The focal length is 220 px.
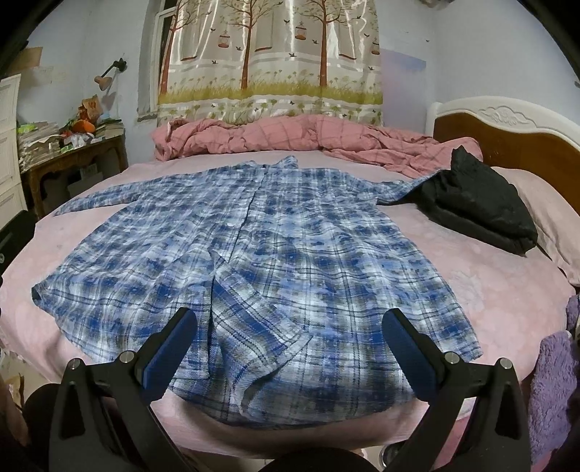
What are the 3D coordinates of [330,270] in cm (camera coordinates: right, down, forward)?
(5.1, 3.0, 25.8)

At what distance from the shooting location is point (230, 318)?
0.173 meters

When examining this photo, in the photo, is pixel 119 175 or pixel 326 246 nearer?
pixel 326 246

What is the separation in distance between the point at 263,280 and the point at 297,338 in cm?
8.3

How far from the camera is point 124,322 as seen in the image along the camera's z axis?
0.517 ft

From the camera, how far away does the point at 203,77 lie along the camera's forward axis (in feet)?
3.490

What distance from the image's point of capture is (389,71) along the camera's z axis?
3.533 feet

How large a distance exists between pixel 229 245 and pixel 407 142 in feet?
3.131

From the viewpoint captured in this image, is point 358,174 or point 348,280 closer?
point 348,280

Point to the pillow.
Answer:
(547, 214)

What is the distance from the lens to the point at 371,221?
1.239 feet

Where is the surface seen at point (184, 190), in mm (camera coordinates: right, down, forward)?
(-277, -148, 543)

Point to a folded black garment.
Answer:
[479,203]

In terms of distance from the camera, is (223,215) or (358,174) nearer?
(223,215)

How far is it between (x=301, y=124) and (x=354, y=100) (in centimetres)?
46.2

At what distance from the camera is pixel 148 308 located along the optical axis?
0.171 meters

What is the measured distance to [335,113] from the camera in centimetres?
121.8

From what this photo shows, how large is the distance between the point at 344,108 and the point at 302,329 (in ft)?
4.709

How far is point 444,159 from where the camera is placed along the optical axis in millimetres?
662
